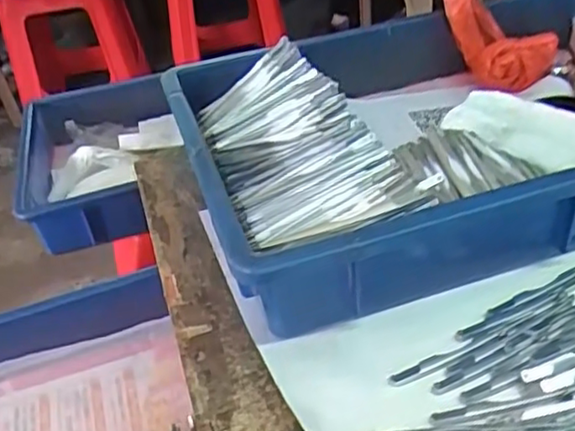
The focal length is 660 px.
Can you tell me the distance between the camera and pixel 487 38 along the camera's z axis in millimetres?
582

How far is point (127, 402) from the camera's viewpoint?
59.7 cm

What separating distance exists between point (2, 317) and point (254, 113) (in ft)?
1.033

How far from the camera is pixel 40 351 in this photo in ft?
2.072

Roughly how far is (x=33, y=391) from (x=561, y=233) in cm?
50.0

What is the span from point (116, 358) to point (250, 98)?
298mm

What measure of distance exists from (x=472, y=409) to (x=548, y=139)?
218 mm

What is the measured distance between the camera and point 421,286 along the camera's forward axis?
1.365 ft

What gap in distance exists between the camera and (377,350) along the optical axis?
389 mm

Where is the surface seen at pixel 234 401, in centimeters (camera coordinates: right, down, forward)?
(-3.0, 10.5, 37.2)

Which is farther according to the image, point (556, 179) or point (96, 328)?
point (96, 328)

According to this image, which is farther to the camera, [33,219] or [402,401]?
[33,219]

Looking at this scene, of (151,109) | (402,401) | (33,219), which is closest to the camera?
(402,401)

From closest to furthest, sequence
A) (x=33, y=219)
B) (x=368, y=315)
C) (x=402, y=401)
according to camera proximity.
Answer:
(x=402, y=401), (x=368, y=315), (x=33, y=219)

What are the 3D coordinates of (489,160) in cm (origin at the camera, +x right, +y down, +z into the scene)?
(14.2, -3.9, 45.9)

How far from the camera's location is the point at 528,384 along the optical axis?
0.354m

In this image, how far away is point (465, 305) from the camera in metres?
0.408

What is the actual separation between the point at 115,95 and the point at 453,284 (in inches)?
26.20

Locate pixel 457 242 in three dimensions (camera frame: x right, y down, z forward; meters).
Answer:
(0.102, 0.016, 0.389)

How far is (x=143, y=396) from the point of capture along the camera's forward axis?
2.008ft

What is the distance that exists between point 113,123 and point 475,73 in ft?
1.920

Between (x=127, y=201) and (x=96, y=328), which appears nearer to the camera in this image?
(x=96, y=328)

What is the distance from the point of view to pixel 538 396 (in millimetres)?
348
